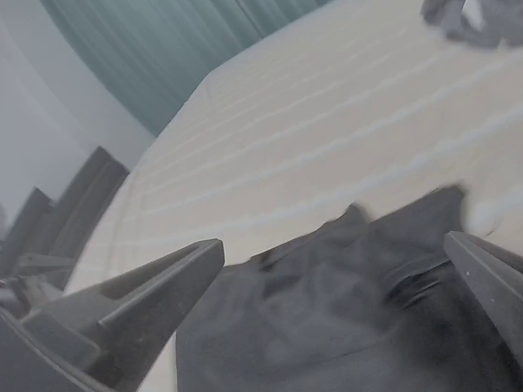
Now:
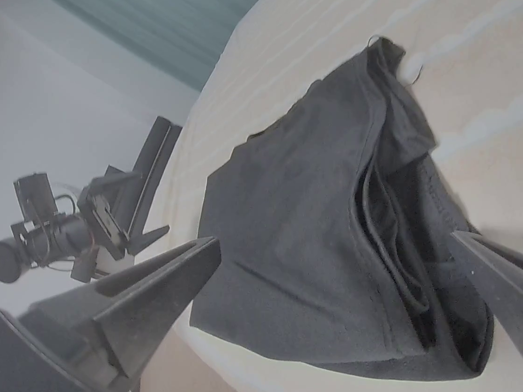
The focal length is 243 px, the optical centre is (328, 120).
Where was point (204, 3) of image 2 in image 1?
[178, 42]
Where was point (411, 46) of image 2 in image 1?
[476, 189]
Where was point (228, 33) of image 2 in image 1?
[194, 78]
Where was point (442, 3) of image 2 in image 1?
[500, 143]
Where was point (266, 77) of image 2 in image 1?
[258, 162]
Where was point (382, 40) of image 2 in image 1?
[452, 182]
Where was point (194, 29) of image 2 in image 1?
[160, 65]
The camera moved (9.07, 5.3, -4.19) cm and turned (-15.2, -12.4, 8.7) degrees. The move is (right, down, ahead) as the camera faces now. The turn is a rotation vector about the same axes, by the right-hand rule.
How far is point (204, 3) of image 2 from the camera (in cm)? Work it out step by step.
In image 1: (178, 42)
Lens distortion: too large to triangulate
Depth by eye ≈ 162.6 cm
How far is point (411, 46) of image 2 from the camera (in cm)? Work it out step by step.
In image 1: (476, 189)
Lens distortion: too large to triangulate
Depth by eye ≈ 19.6 cm
